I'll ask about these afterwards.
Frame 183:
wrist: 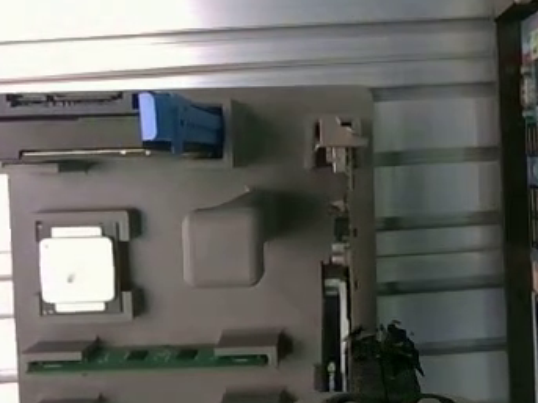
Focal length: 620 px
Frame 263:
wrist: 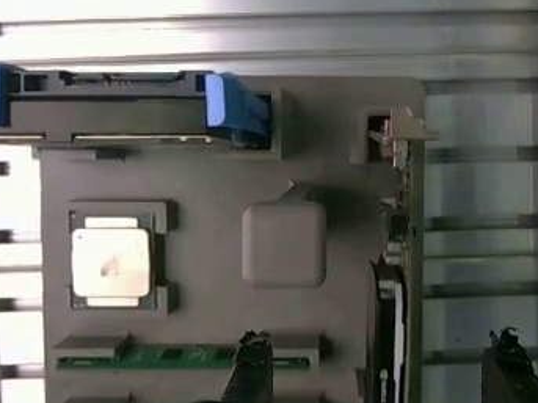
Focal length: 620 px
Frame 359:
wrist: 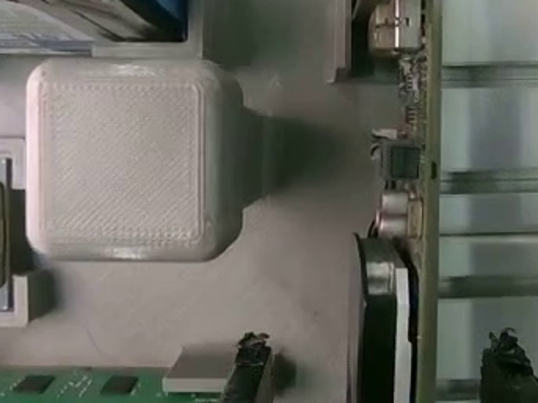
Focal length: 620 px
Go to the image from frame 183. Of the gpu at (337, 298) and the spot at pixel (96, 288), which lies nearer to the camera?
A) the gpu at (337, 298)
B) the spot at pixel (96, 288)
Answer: A) the gpu at (337, 298)
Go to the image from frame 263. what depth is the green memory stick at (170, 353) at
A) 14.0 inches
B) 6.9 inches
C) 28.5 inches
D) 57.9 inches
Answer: A) 14.0 inches
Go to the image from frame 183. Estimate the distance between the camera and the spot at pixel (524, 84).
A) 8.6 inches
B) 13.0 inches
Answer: B) 13.0 inches
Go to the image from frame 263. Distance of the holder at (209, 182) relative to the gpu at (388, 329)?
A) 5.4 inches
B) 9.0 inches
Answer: A) 5.4 inches
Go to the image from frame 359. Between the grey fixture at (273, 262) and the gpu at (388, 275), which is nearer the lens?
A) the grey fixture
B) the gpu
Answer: B) the gpu
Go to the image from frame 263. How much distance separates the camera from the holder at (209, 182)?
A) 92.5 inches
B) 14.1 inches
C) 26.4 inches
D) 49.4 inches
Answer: B) 14.1 inches
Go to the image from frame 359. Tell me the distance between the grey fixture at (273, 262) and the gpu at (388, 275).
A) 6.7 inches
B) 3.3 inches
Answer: B) 3.3 inches
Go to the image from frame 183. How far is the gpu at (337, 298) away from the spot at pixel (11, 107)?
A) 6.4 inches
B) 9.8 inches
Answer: A) 6.4 inches
